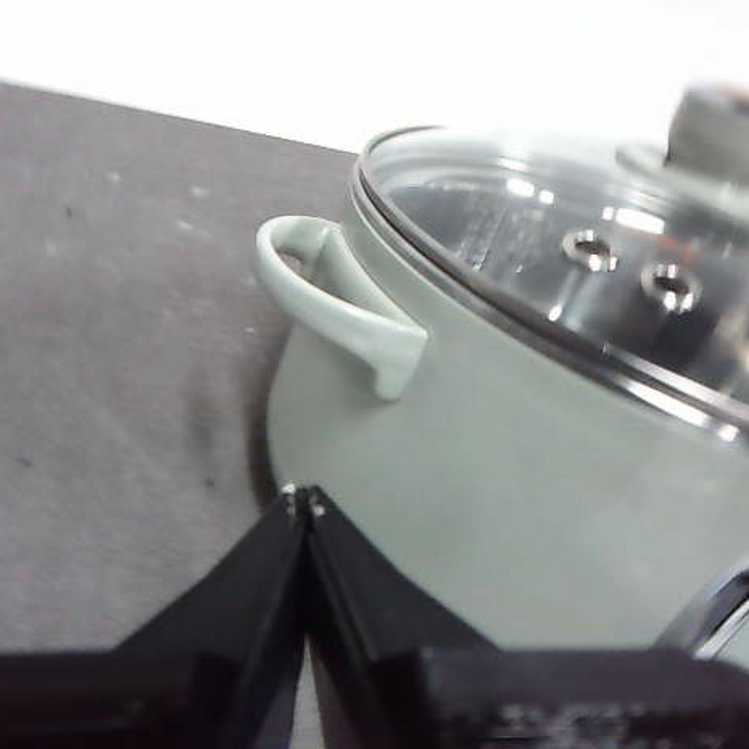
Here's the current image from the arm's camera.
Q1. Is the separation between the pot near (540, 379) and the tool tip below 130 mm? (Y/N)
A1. Y

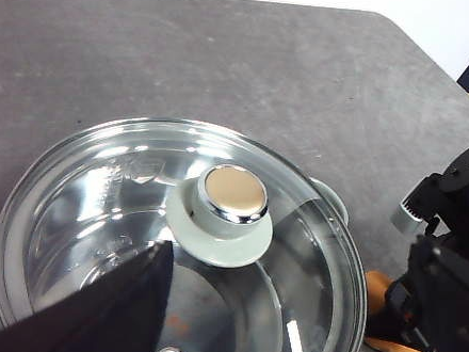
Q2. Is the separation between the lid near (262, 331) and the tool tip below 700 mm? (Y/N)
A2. Y

